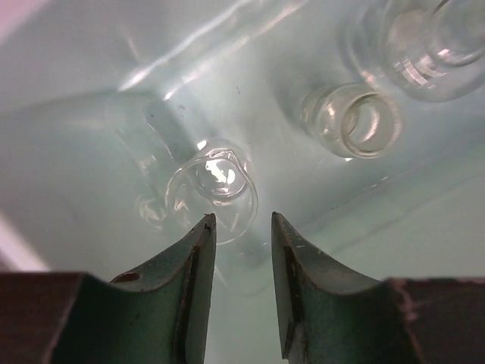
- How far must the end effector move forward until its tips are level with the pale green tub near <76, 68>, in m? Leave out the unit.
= 0.043
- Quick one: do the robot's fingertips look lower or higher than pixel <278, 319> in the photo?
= higher
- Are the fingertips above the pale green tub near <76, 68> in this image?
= no
